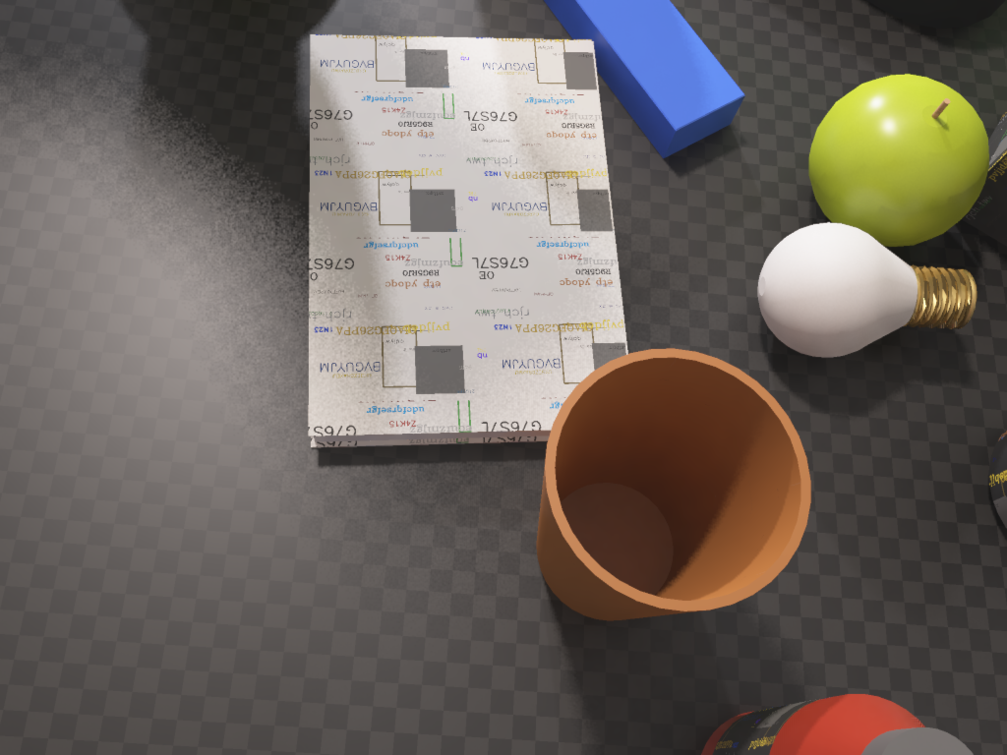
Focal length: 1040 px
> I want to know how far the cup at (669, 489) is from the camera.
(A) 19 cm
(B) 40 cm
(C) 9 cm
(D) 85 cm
B
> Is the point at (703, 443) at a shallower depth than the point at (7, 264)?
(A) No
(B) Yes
B
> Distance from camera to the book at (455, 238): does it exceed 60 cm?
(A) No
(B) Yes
A
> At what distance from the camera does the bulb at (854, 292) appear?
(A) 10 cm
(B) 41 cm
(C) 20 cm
B
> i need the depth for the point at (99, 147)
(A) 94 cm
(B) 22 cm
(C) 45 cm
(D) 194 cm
C
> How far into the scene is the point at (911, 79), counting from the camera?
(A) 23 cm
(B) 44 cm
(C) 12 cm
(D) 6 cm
B
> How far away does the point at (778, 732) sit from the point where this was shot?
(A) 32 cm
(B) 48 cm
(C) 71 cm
A
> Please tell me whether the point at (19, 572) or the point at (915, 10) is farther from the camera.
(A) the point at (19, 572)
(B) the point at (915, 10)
B
